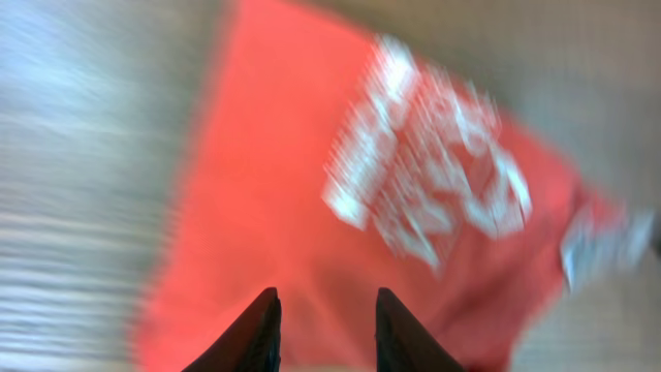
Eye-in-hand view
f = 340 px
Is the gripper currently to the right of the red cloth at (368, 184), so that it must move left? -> no
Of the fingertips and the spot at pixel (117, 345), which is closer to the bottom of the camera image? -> the spot at pixel (117, 345)
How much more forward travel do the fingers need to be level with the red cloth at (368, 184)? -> about 110 mm
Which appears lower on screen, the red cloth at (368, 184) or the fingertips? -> the fingertips
